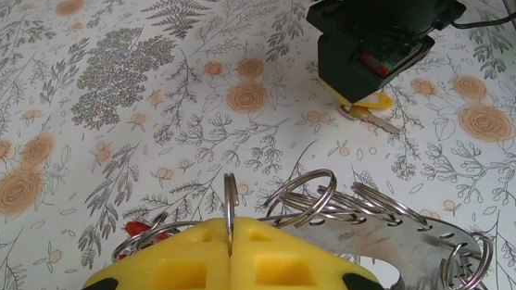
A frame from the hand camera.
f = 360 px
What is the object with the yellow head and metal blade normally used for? opening a lock
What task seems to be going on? The gripper seems to be handling one of the metal rings.
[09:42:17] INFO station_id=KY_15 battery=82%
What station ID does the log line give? KY_15
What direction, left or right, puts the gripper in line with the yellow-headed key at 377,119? right
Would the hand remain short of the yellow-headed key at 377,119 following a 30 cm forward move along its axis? no
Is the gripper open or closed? closed
